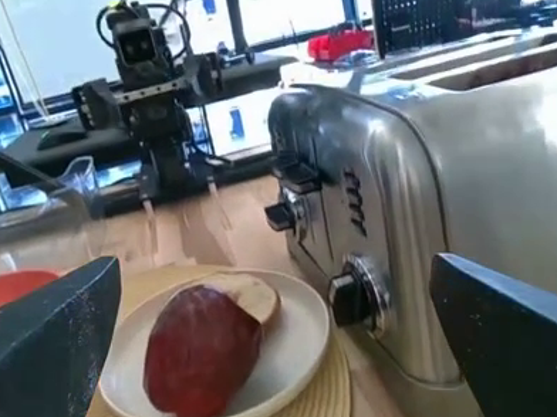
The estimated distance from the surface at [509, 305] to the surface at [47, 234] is 588 mm.
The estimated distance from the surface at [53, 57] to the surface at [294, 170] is 3303 mm.
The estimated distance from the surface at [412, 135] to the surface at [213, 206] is 487 mm.
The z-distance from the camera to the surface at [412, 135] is 245 mm.
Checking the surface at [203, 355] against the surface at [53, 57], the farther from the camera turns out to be the surface at [53, 57].
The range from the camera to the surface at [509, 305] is 84 mm.
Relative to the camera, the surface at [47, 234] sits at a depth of 566 mm.
